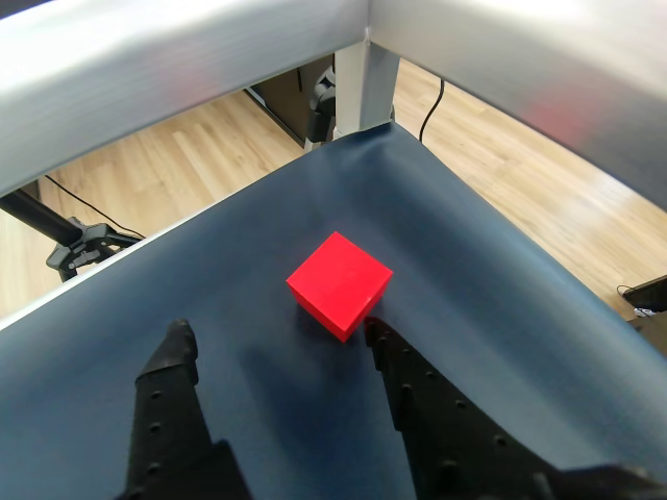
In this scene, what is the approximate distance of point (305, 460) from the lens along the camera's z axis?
0.441 ft

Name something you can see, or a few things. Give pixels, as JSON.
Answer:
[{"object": "small solid cube", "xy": [340, 284]}]

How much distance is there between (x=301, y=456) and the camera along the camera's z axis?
0.444 ft

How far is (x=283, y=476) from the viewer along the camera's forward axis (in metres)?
0.131
